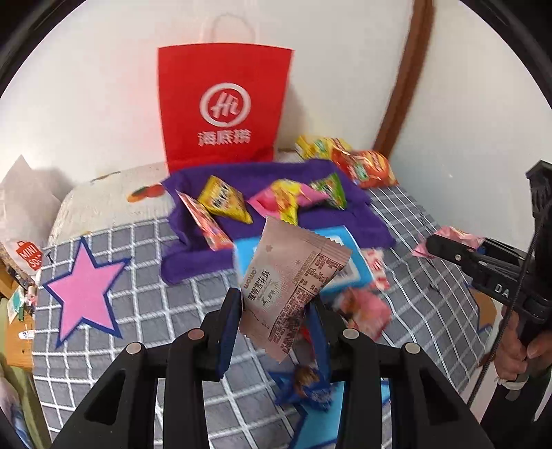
- what is distance of the purple cloth seen at (346, 213) to the camera
(A) 0.765m (B) 0.392m (C) 2.920m (D) 1.495m
- (B) 0.392m
- For the log: distance between the purple cloth seen at (346, 213) and the dusty-pink snack packet seen at (290, 287)?
(A) 0.515m (B) 0.818m (C) 0.324m (D) 1.299m
- (C) 0.324m
- Of the two, the spot at (350, 77) and the spot at (257, 262), which is closest to the camera?
(A) the spot at (350, 77) (B) the spot at (257, 262)
- (B) the spot at (257, 262)
- Does the camera see the spot at (324, 225) at a greater distance than the dusty-pink snack packet seen at (290, 287)?
(A) No (B) Yes
- (B) Yes
- Need the closer of the spot at (222, 256) and the spot at (323, 208) to the camera.
(A) the spot at (222, 256) (B) the spot at (323, 208)
- (A) the spot at (222, 256)
- From the camera's point of view, is the spot at (284, 333) or the spot at (213, 192) farther away?
(A) the spot at (284, 333) (B) the spot at (213, 192)
- (B) the spot at (213, 192)
- How far does the spot at (284, 333) sit from the spot at (213, 192)?
(A) 0.247m (B) 0.479m (C) 0.127m
- (A) 0.247m
